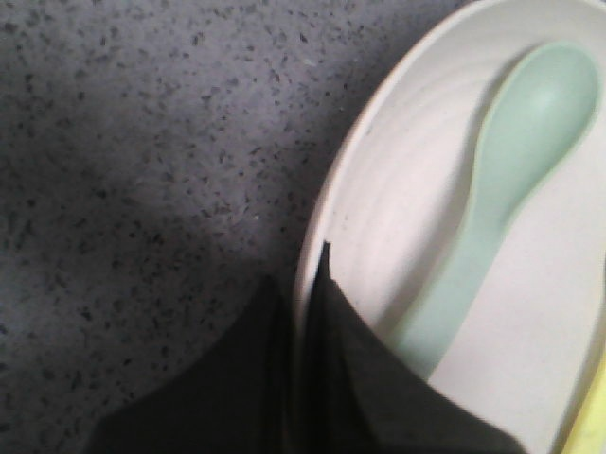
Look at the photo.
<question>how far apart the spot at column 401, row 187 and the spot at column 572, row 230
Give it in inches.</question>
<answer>Around 3.7 inches, point to point.</answer>
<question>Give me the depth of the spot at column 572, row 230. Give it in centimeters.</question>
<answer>The camera is 20.4 centimeters from the spot at column 572, row 230.</answer>
